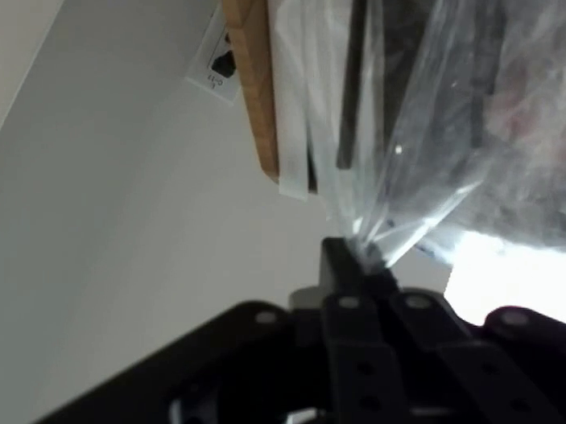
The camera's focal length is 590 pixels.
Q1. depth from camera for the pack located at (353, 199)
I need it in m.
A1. 0.164 m.

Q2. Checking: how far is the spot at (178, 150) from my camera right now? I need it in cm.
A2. 73.4 cm.

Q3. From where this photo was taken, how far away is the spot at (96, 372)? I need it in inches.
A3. 27.1 in.

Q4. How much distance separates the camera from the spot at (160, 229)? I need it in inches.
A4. 28.5 in.

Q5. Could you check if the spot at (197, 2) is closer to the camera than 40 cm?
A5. No.

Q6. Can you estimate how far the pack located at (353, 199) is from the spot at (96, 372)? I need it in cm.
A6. 61.0 cm.

